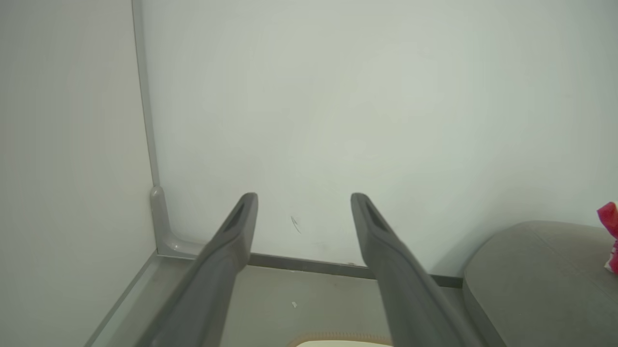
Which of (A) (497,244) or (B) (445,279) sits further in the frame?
(B) (445,279)

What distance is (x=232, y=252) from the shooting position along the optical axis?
81 millimetres

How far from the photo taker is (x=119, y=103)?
39.0cm

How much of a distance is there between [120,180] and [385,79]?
0.530m

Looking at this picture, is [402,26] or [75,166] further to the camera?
[402,26]

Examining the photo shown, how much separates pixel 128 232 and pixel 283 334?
1.316 feet

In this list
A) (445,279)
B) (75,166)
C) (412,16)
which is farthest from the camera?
(445,279)

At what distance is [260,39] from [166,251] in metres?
0.534

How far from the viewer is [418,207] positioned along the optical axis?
1.970 feet

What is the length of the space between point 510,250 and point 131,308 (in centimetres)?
87.1

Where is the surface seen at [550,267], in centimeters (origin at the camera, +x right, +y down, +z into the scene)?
(47.6, 19.5, 44.3)

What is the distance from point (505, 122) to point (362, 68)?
335 mm

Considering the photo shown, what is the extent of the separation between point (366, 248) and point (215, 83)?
46.8 centimetres

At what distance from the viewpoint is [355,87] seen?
46.7 cm

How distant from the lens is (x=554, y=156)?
52.7 centimetres

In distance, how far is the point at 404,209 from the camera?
602mm

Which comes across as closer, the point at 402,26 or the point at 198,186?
the point at 402,26

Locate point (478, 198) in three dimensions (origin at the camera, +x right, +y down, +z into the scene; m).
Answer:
(0.422, 0.074, 0.584)

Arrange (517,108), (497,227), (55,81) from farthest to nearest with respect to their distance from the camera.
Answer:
(497,227)
(517,108)
(55,81)

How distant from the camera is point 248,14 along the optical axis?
1.338ft

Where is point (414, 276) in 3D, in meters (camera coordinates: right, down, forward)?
(0.031, 0.032, 0.069)

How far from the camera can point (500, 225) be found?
0.623m

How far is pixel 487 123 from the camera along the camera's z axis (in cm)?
49.7
